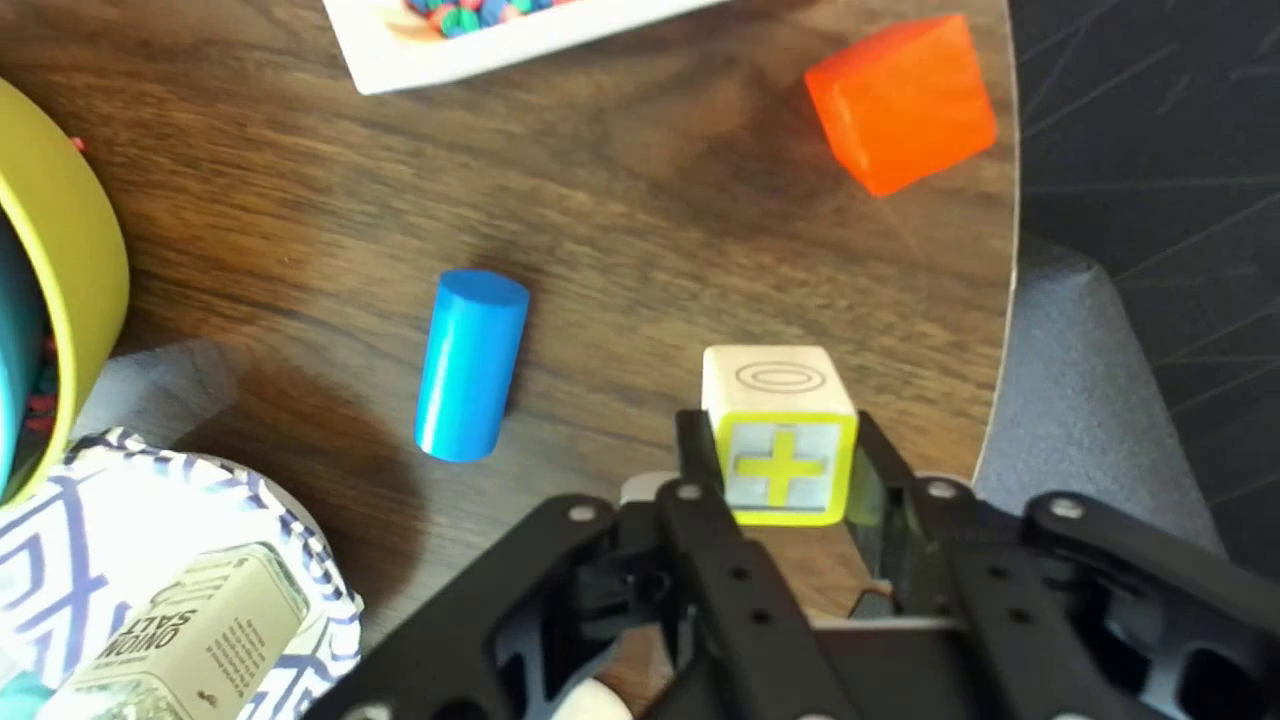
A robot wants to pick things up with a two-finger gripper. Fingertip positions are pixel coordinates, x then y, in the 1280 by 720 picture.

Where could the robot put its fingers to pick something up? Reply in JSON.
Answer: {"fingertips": [[409, 336], [549, 377]]}

